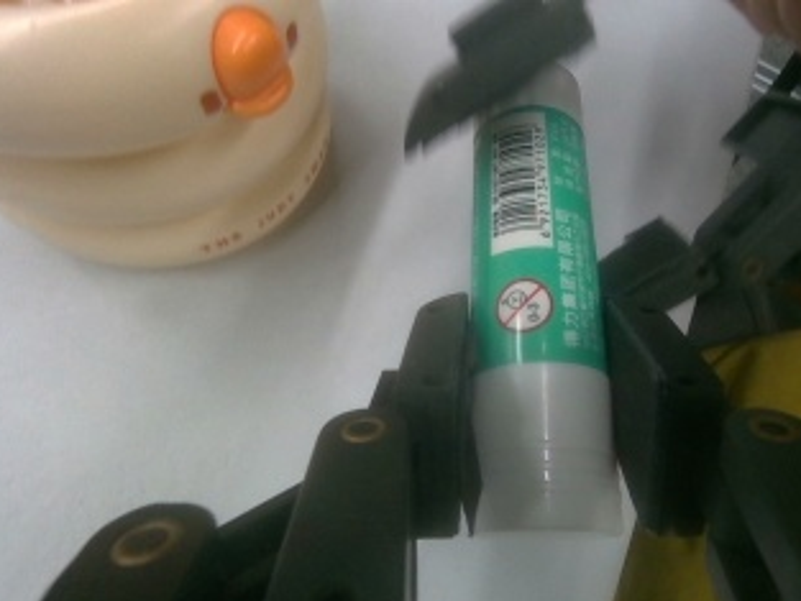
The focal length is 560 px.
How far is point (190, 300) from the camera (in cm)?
17.5
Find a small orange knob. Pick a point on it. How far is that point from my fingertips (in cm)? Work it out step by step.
Where the fingertips would meet: at (531, 344), depth: about 11.4 cm
Small orange knob: at (252, 67), depth: about 10.6 cm
Forward = object depth - fingertip depth = 10.6 - 11.4 = -0.8 cm
Right of the fingertips: about -5.4 cm
Down from the fingertips: about -5.3 cm
Straight-line distance = sqrt(forward^2 + right^2 + down^2) = sqrt((-0.8)^2 + (-5.4)^2 + (-5.3)^2) = 7.6 cm
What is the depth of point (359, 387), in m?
0.181
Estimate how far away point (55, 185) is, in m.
0.120
